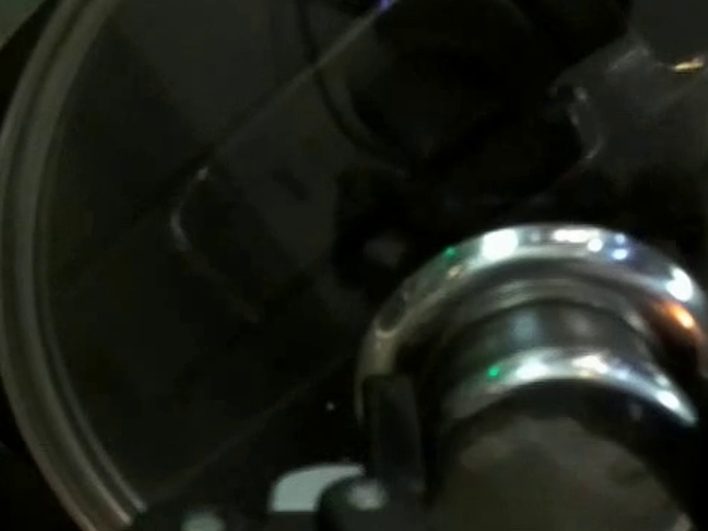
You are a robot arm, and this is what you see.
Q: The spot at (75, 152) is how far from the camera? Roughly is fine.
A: 18 centimetres
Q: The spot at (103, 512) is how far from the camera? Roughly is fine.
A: 20 centimetres
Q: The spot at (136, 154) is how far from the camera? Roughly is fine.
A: 18 centimetres
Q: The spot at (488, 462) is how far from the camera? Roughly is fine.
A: 15 centimetres
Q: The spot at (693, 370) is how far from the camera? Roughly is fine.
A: 16 centimetres
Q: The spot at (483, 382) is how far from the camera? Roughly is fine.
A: 15 centimetres
